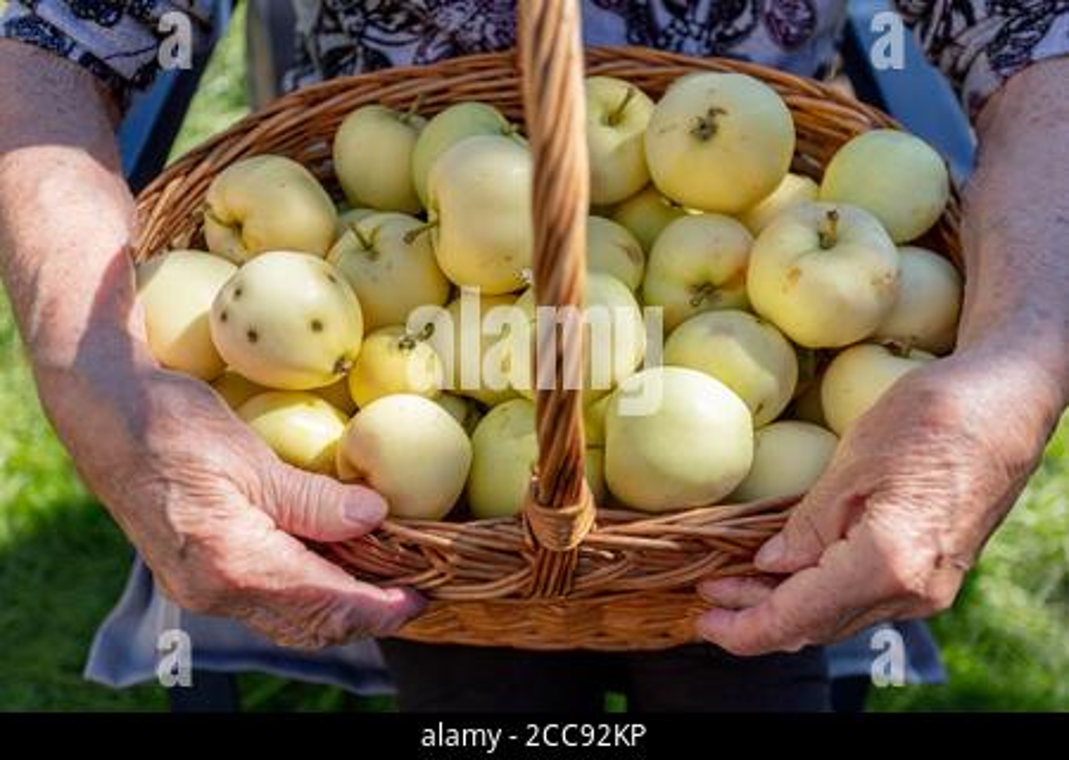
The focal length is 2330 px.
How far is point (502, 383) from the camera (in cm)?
104.1
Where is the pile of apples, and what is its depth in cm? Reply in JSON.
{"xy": [459, 302], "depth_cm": 106.2}
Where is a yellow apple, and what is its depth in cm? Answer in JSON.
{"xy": [483, 212], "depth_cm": 103.2}
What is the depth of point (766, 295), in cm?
104.2
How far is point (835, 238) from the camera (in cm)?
103.7
